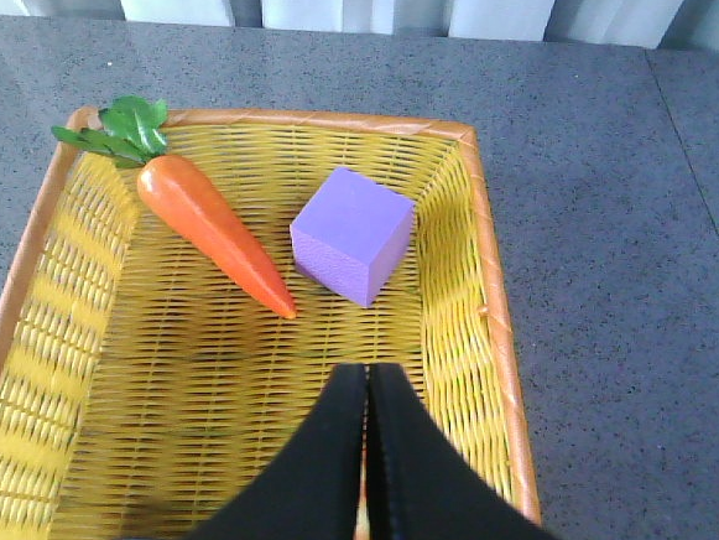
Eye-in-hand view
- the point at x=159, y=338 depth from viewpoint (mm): 409
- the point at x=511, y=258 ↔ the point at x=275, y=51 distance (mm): 303
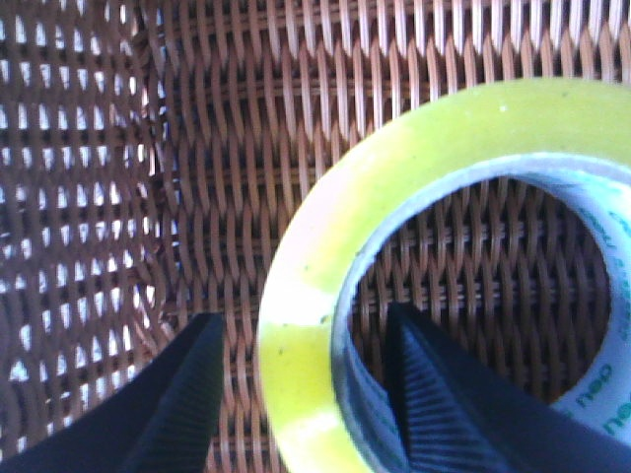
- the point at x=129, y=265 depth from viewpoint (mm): 158
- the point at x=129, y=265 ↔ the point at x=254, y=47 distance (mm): 82
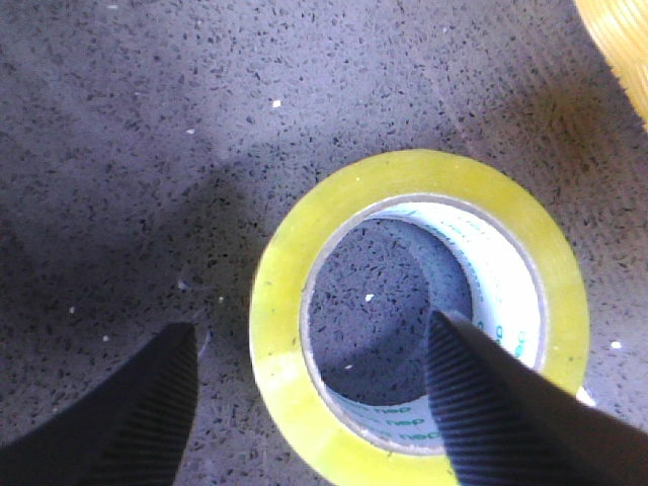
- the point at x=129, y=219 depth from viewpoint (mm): 201
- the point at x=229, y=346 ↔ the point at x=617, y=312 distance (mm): 175
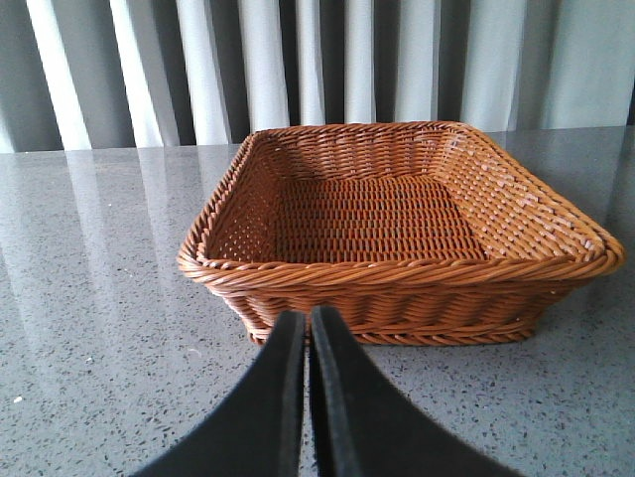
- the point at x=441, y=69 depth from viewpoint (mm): 759
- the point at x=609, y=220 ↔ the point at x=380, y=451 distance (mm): 464
